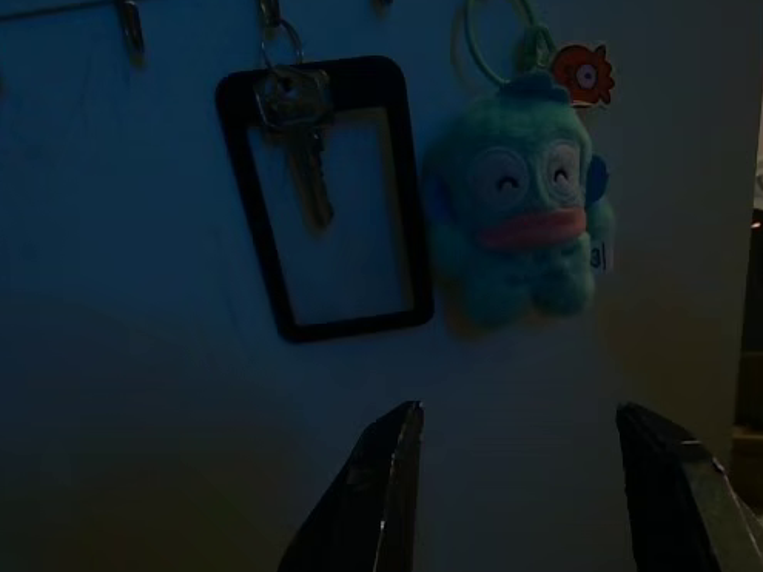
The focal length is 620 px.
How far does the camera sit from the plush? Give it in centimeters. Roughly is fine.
24
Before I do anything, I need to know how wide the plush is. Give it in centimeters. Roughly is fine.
8
